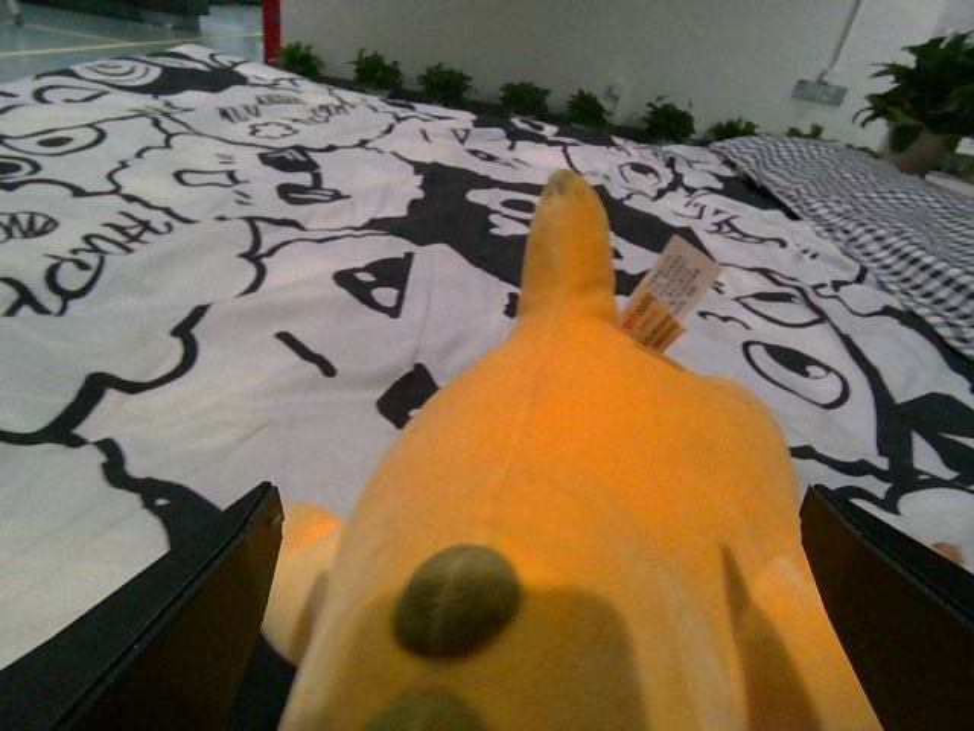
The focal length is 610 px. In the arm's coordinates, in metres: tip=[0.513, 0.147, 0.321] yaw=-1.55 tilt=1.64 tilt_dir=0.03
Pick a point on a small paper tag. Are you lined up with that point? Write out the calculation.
Small paper tag: at (668, 299)
Spot straight below the gripper: (529, 540)
Error right in the image ≈ 0.055 m
Error up in the image ≈ 0.120 m
Image right, in the arm's axes = (cos(yaw), sin(yaw)) = (cos(-1.55), sin(-1.55)) = (0.021, -1.000)
Image up, in the arm's axes = (-sin(yaw), cos(yaw)) = (1.000, 0.021)
Move = error right × image right + error up × image up = 0.055 × (0.021, -1.000) + 0.120 × (1.000, 0.021) = (0.121, -0.052) m
Goal = tip + move = (0.513, 0.147) + (0.121, -0.052) = (0.634, 0.095) m
Distance to move = √(0.121² + (-0.052)²) = 0.132 m
Lined up (within 0.02 m)? 0.132 ≥ 0.02, so no
